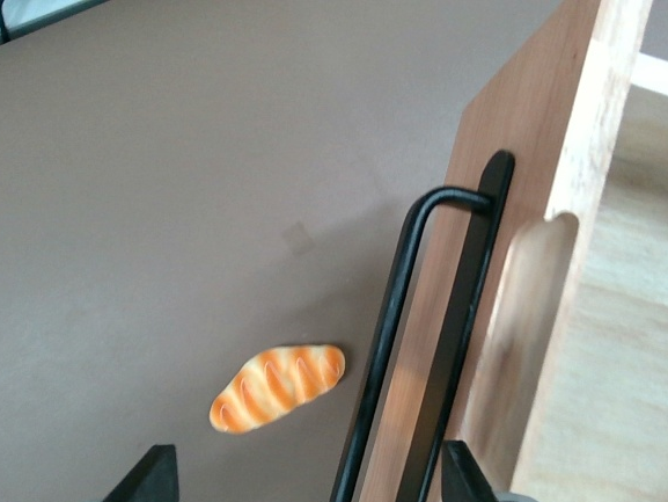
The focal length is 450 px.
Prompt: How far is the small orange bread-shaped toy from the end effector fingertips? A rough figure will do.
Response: Approx. 25 cm

